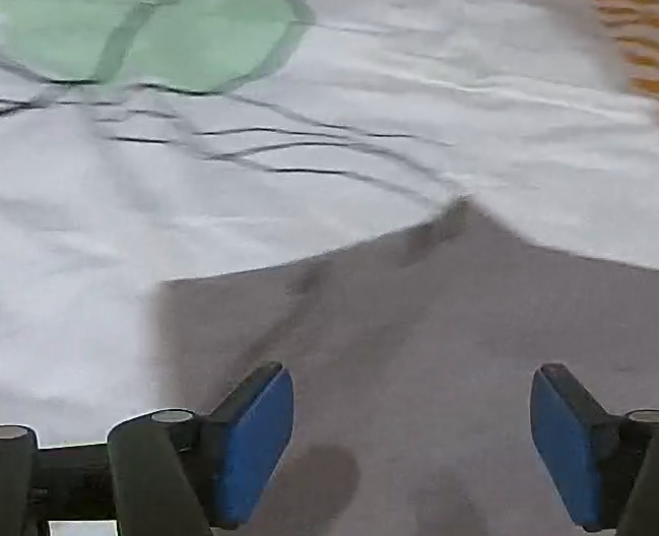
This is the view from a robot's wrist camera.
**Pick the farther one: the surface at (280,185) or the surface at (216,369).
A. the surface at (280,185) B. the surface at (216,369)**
A. the surface at (280,185)

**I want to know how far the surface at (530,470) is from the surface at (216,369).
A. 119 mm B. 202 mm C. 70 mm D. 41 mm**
A. 119 mm

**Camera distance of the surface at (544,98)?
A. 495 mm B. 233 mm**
A. 495 mm

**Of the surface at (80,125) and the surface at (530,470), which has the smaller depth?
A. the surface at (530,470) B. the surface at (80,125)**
A. the surface at (530,470)

